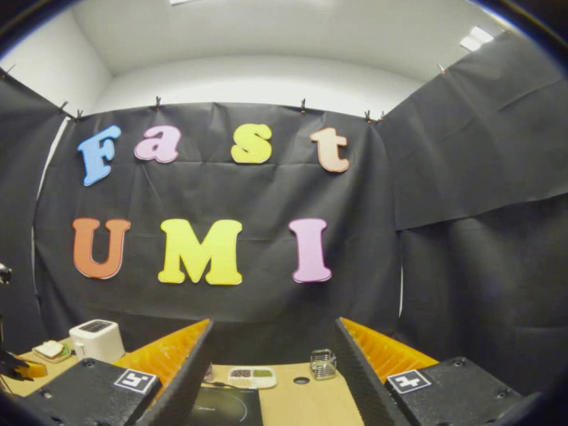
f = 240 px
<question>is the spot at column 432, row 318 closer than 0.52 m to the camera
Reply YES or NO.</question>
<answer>NO.</answer>
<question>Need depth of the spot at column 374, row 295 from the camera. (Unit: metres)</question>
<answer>0.906 m.</answer>
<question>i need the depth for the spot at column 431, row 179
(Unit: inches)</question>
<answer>31.2 in.</answer>
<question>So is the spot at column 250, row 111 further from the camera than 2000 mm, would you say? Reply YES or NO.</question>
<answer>NO.</answer>
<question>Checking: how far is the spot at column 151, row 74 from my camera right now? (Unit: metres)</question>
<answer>1.507 m.</answer>
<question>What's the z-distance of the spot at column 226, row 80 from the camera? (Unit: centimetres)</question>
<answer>156.0 cm.</answer>
